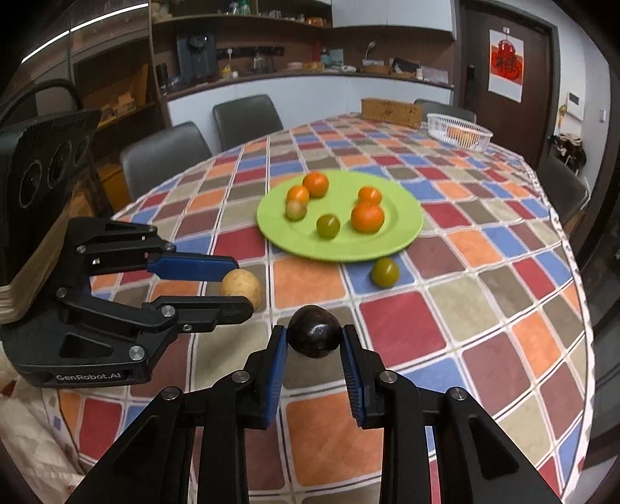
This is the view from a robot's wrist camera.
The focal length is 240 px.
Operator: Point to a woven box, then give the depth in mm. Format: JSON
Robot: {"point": [391, 112], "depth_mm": 781}
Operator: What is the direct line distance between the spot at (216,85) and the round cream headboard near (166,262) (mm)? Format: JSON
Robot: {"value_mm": null}
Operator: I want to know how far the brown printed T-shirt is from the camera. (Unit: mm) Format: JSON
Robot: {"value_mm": null}
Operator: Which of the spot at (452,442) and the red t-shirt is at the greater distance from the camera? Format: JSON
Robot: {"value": null}
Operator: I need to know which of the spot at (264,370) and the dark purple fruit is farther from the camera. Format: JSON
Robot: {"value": "dark purple fruit"}
